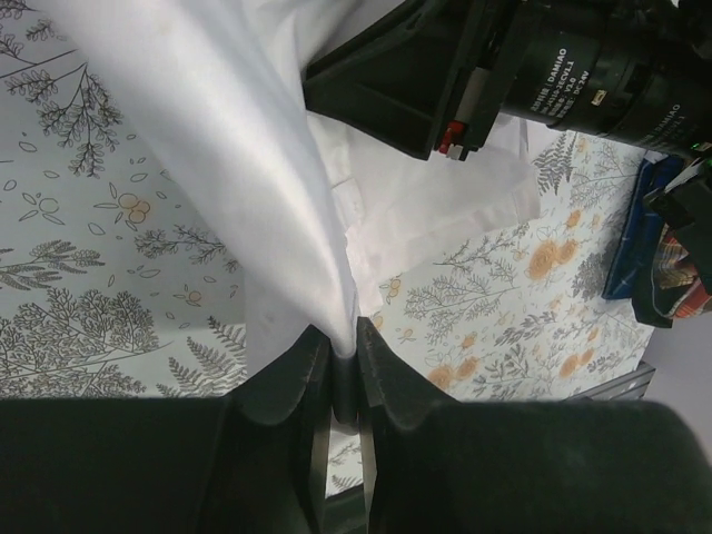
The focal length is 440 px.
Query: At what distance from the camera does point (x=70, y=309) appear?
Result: ~0.244 m.
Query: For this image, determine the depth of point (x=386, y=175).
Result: ~0.302 m.
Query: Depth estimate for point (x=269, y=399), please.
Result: ~0.077 m.
